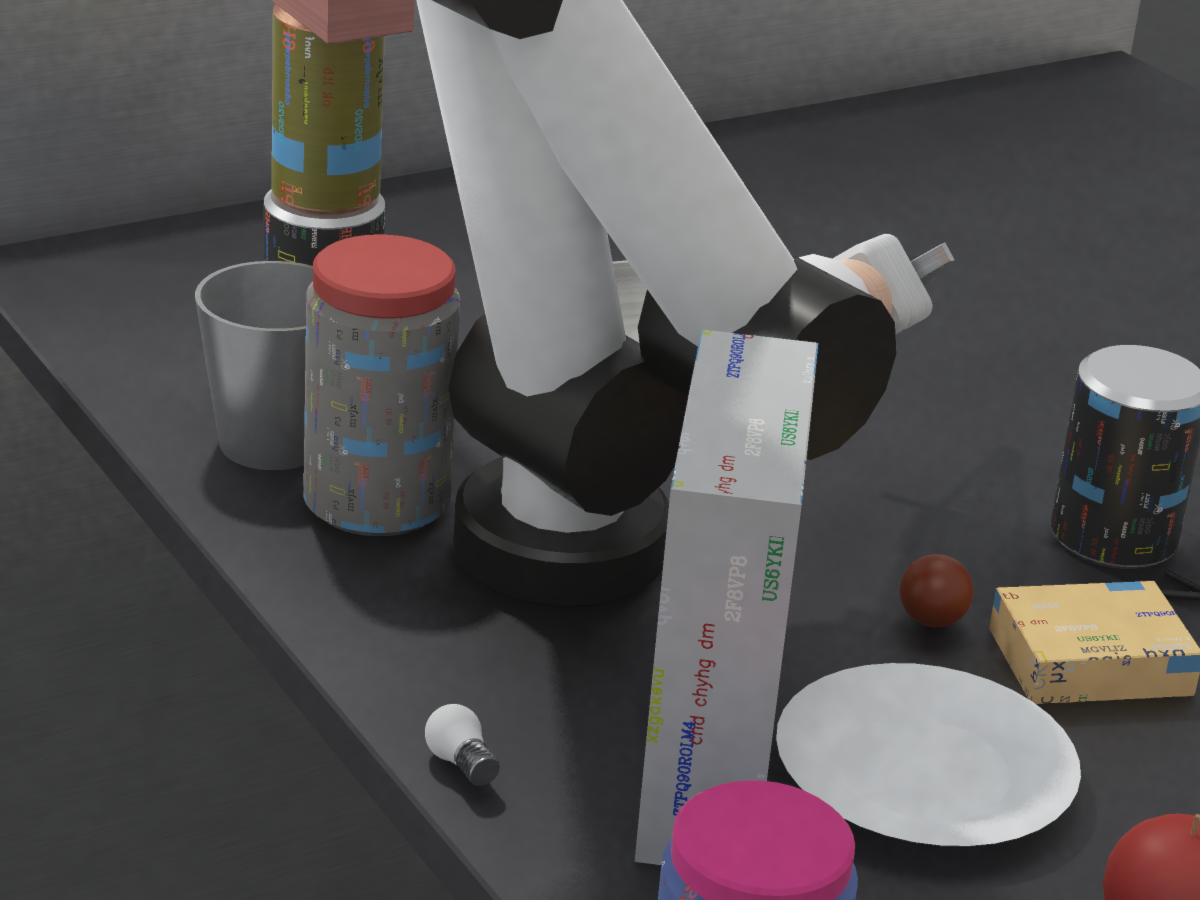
- Calculate the distance from the ball @ <936, 590> to the jar @ <380, 384>.
- 32 cm
- What's the distance to the ball @ <936, 590> from the camera position?
- 138 cm
- Does the box @ <726, 573> lie beyond 70 cm of the camera? Yes or no?
- Yes
- Next, the distance between the cup @ <257, 359> and the box @ <726, 573>.
- 42 cm
- So how far away from us is pixel <791, 497> in this picture?
- 111 cm
- Give me the range from the camera to the jar @ <380, 384>.
- 139 cm
